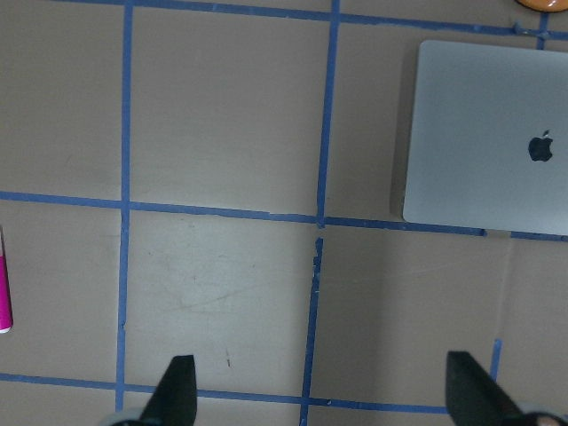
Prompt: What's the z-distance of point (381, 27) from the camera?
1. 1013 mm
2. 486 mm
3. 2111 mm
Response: 2.

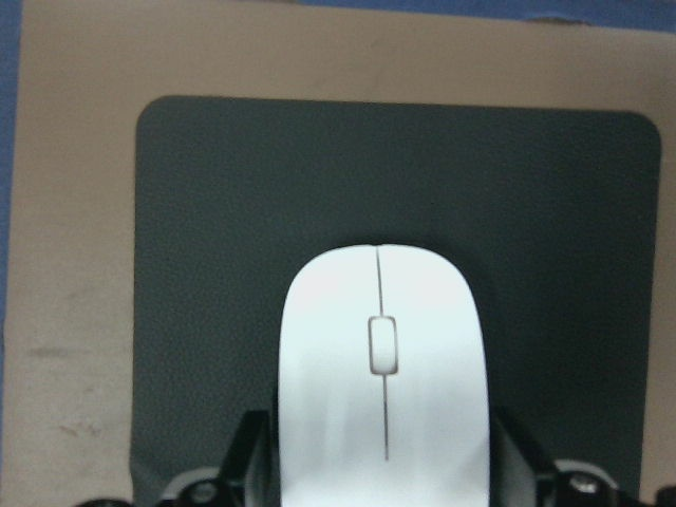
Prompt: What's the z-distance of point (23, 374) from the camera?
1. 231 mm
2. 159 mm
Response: 2.

